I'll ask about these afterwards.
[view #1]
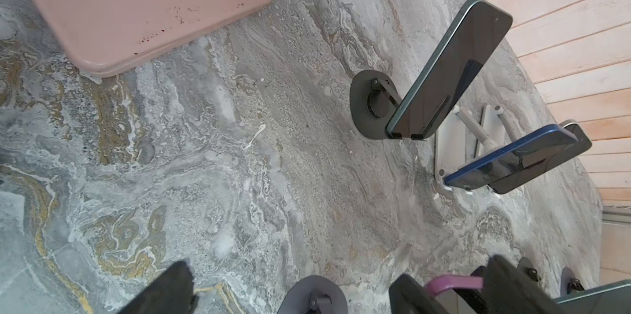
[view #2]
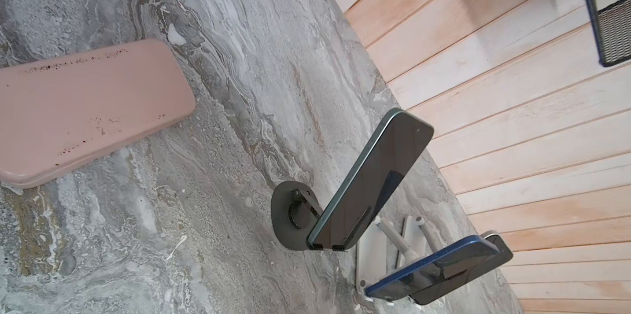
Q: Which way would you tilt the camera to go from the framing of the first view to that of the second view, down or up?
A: up
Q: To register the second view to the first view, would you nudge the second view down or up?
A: up
